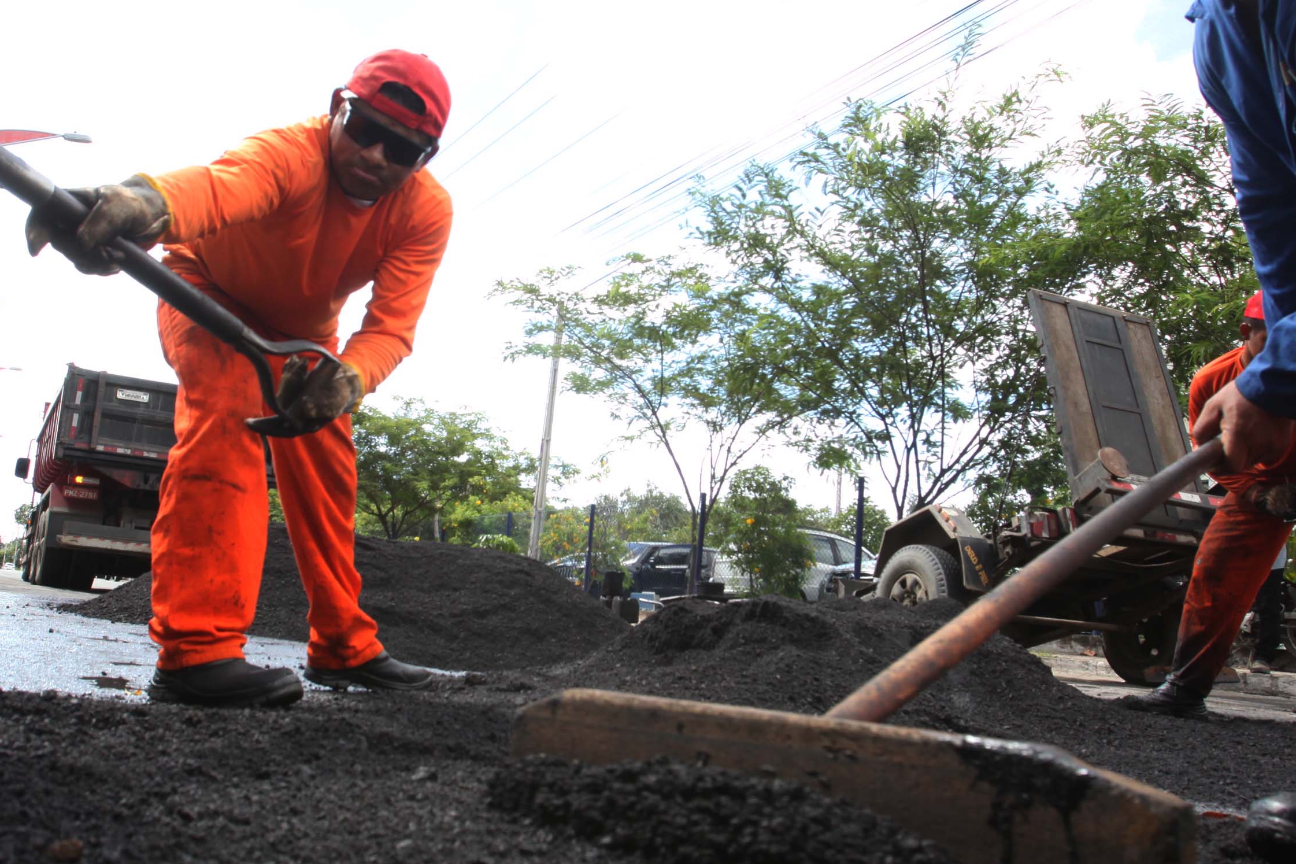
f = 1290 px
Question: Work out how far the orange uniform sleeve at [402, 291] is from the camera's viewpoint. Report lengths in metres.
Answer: Around 2.652 metres

